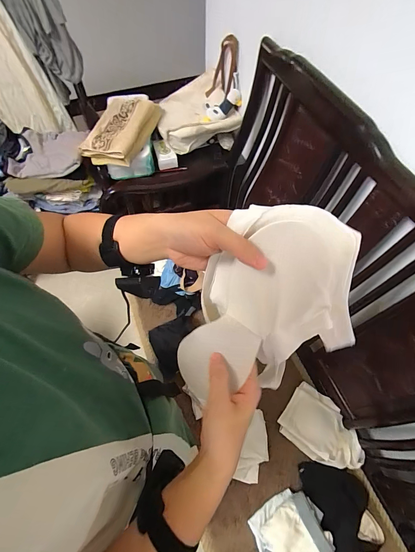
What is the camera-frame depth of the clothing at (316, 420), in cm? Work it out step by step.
Edges: (289, 401), (362, 466)
Actual size parallel to the image plane ~ 29.8 cm
Size in pixels = sqrt((362 - 289)**2 + (466 - 401)**2) = 98 px
Focal length ~ 280 px
Depth = focal length * actual size / size in pixels = 280 * 29.8 / 98 = 85.1 cm
